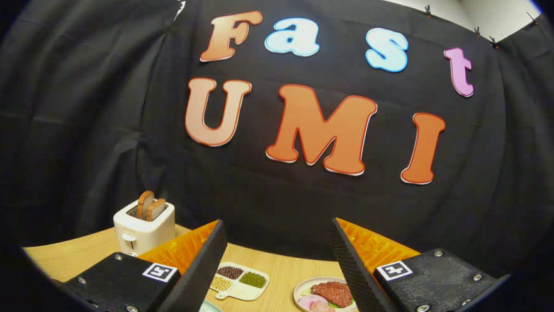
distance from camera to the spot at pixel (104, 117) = 72.0 centimeters
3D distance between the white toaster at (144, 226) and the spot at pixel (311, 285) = 49.5 centimeters
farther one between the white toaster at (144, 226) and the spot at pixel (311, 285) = the spot at pixel (311, 285)
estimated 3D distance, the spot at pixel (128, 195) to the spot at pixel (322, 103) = 108.3 centimeters
